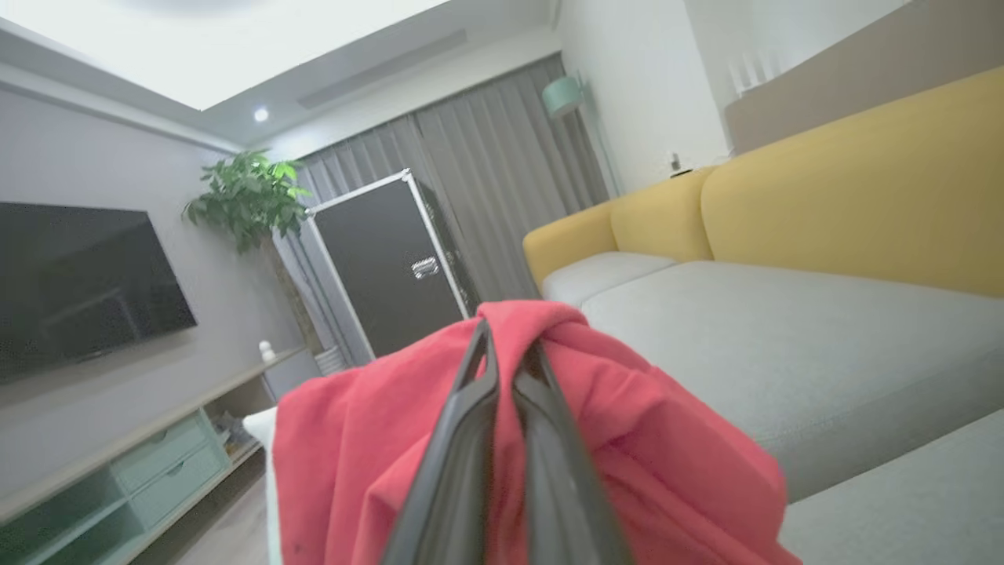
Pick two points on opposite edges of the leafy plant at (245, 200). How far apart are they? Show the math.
Real size ≈ 74.3 cm
Opposite edges: (190, 220), (295, 184)
Size in pixels = √((295 - 190)² + (220 - 184)²) = 111 px
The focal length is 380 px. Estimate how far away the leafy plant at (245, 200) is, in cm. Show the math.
Depth = focal length · real size / size in pixels = 380 · 74.3 / 111 = 254.4 cm
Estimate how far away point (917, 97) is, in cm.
71.6
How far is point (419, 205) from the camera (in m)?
2.40
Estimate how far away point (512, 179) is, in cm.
346.0
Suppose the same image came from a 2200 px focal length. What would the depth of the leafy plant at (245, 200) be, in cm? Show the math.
Depth = focal length · real size / size in pixels = 2200 · 74.3 / 111 = 1472.6 cm
